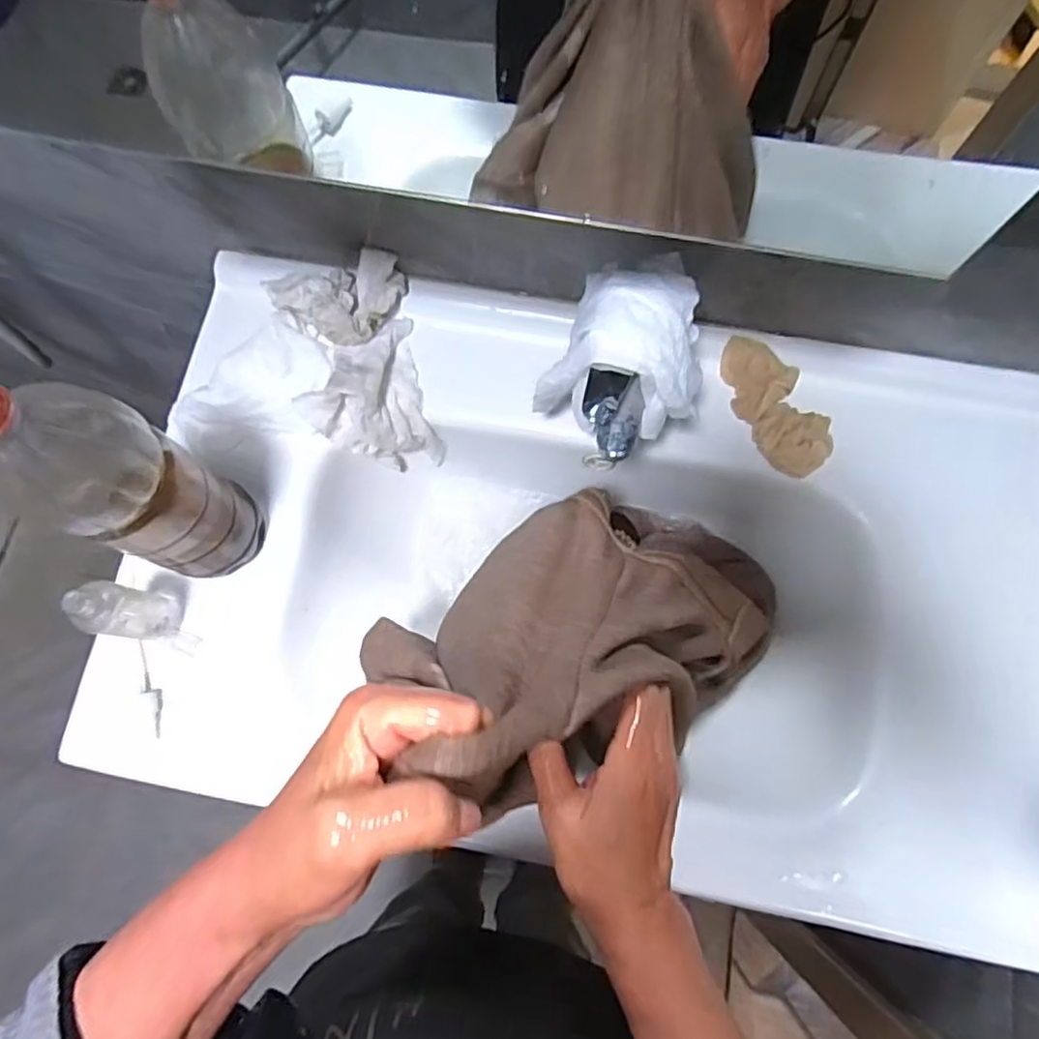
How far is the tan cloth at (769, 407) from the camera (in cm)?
58.3
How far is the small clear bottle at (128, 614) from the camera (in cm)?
50.7
